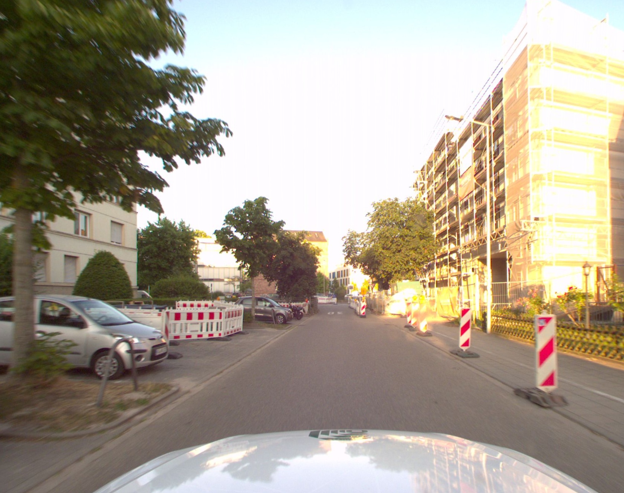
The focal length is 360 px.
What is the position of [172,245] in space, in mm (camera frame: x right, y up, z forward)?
(-16135, 11, 43506)

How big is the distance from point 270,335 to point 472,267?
1889 cm

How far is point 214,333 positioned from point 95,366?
5968 millimetres

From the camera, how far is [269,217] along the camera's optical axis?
1933 cm

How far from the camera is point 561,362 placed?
299 inches

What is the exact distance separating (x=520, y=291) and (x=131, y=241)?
91.2 ft

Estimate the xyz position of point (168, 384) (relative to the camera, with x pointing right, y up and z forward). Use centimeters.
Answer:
(-250, -238, 619)

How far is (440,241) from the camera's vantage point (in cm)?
3083

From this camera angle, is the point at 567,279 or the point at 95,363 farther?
the point at 567,279

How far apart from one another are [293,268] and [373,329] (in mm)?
17273

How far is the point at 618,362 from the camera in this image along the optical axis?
23.3 ft

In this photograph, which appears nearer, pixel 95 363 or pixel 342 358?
pixel 95 363

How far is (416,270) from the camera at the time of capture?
32.2m

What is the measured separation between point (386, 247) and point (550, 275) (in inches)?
653

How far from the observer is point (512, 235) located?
18198 mm

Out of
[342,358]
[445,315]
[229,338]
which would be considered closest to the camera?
[342,358]

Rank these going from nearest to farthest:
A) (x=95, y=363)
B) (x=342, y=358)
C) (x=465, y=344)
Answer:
(x=95, y=363) < (x=342, y=358) < (x=465, y=344)

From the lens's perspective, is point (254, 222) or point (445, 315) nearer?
point (254, 222)

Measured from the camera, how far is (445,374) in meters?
6.64

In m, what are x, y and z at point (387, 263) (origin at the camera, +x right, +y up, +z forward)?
(6.63, -1.53, 30.85)

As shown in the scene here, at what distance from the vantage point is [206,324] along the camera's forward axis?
1417 centimetres

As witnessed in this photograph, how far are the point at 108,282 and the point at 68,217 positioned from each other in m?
13.9

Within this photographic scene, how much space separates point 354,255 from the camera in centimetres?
3320
